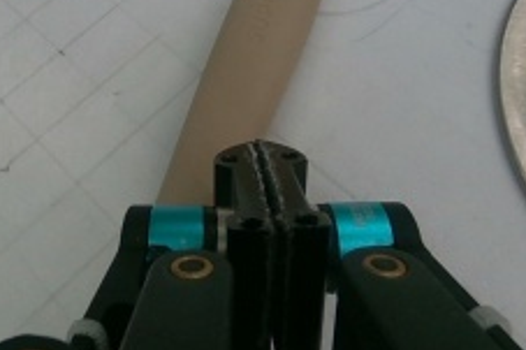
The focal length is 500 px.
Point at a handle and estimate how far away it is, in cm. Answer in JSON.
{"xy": [269, 15], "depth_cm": 13.4}
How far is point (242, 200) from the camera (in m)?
0.083
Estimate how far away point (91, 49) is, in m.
0.153
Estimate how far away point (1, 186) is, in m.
0.139
